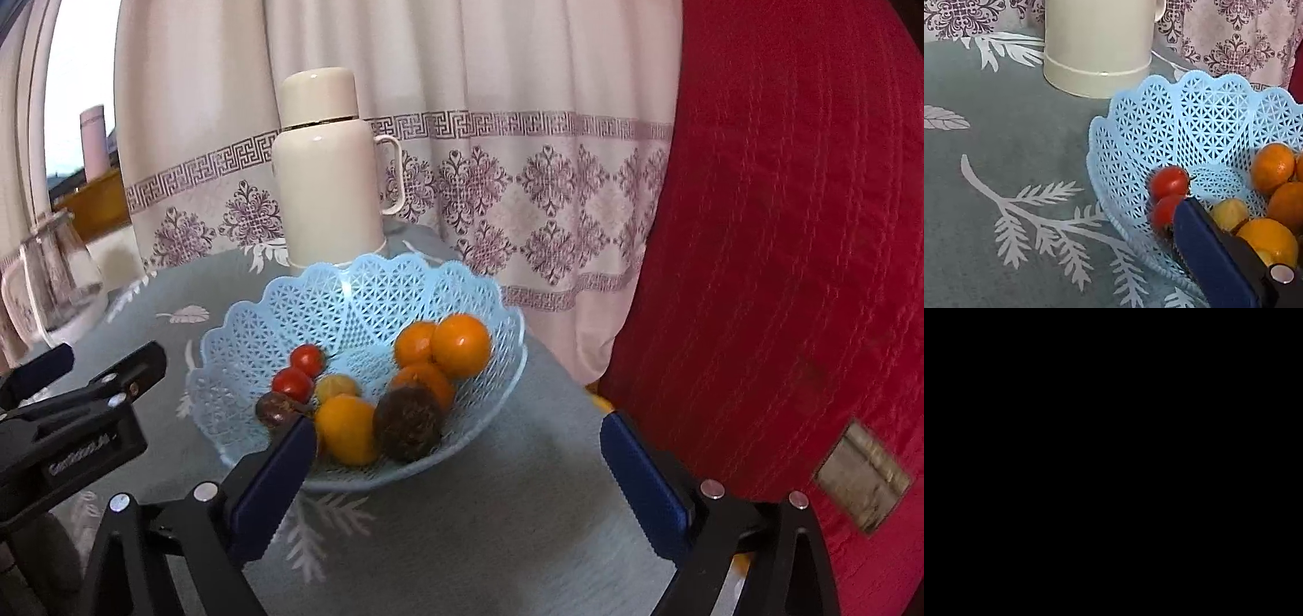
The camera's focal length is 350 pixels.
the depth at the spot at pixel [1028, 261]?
Around 20 cm

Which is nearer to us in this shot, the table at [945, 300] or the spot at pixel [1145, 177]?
The table at [945, 300]

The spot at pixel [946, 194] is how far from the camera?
Around 23 cm

